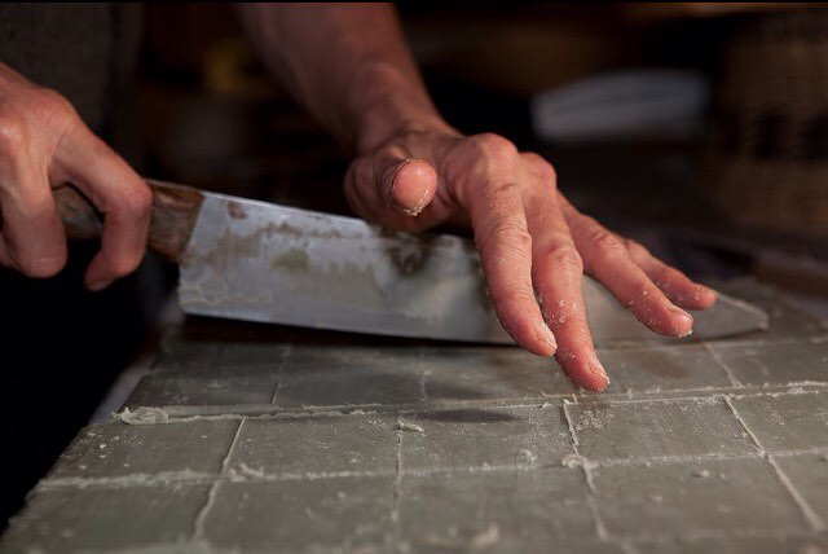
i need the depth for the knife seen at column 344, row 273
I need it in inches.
About 23.9in.
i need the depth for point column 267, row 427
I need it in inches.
About 21.3in.
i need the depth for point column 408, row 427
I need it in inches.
About 21.1in.
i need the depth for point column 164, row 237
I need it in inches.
About 23.8in.
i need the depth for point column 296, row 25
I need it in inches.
About 31.1in.
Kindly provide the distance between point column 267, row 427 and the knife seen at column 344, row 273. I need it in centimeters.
Roughly 9.8cm.
